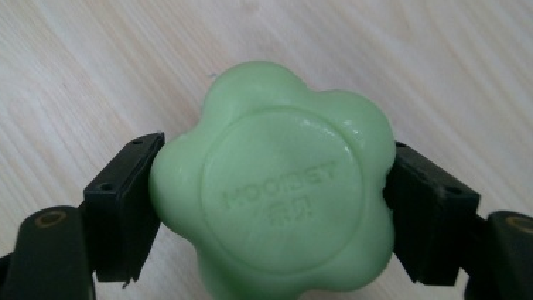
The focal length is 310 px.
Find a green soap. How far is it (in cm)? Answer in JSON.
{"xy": [267, 180], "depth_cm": 6.7}
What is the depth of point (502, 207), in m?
0.146
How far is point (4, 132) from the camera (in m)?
0.142
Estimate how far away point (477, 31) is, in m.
0.151
